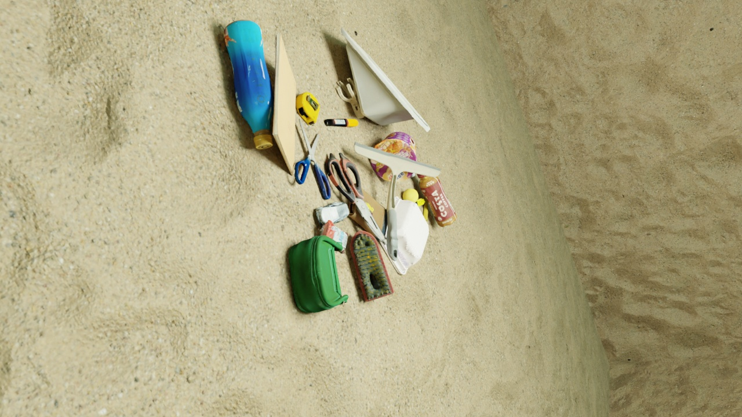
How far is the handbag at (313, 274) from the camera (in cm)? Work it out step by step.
Opposite edges: (313, 236), (324, 310)
Real span across the view ≈ 13.3 cm
Apparent span = sqrt((324 - 313)^2 + (310 - 236)^2) = 75 px
Focal length ≈ 530 px
Depth = focal length * real span / apparent span = 530 * 13.3 / 75 = 94.0 cm
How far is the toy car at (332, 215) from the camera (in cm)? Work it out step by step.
Opposite edges: (316, 219), (348, 208)
Real span across the view ≈ 6.8 cm
Apparent span = sqrt((348 - 316)^2 + (219 - 208)^2) = 34 px
Depth = focal length * real span / apparent span = 530 * 6.8 / 34 = 106.0 cm
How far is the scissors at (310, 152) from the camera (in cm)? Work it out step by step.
Opposite edges: (297, 119), (328, 199)
Real span across the view ≈ 16.9 cm
Apparent span = sqrt((328 - 297)^2 + (199 - 119)^2) = 86 px
Depth = focal length * real span / apparent span = 530 * 16.9 / 86 = 104.2 cm
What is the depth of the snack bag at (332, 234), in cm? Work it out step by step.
Opposite edges: (322, 225), (346, 245)
Real span across the view ≈ 6.0 cm
Apparent span = sqrt((346 - 322)^2 + (245 - 225)^2) = 31 px
Depth = focal length * real span / apparent span = 530 * 6.0 / 31 = 102.6 cm
